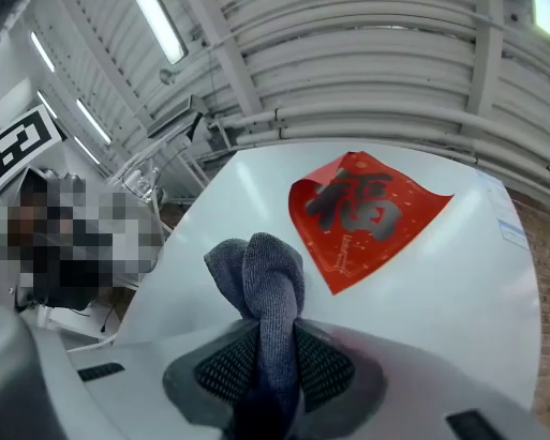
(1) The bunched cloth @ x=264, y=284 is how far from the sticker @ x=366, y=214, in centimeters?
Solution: 11.6 centimeters
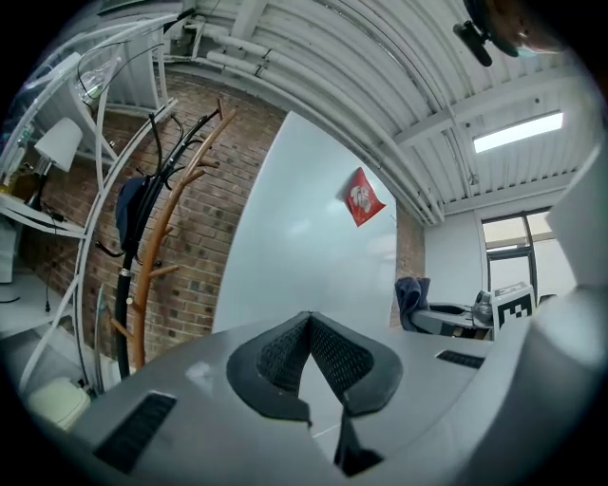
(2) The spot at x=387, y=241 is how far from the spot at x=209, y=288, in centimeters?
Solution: 84.2 centimeters
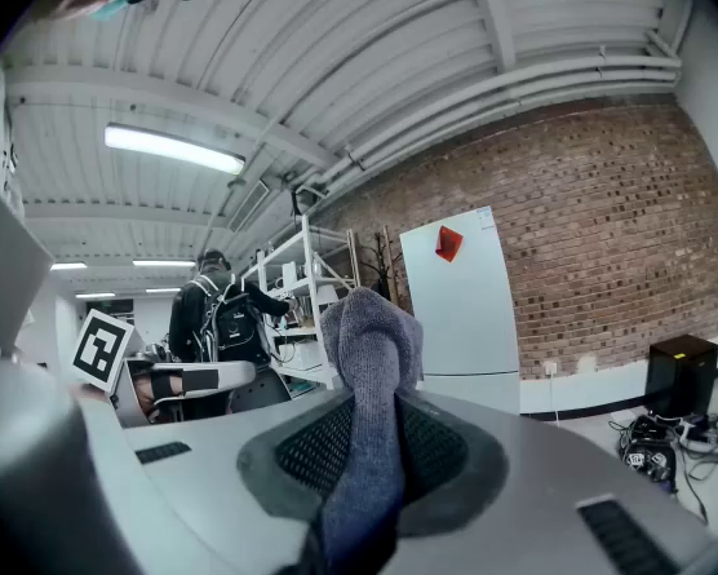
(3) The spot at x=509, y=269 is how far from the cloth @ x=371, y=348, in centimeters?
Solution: 157.8 centimeters
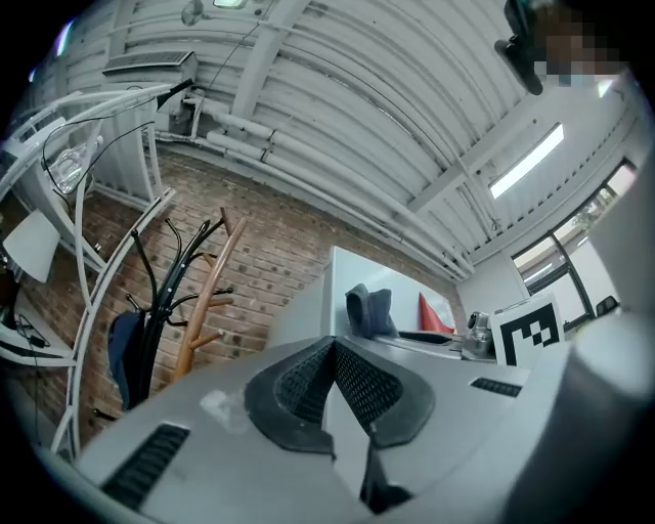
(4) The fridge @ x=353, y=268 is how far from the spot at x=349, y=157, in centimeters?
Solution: 142.8 centimeters
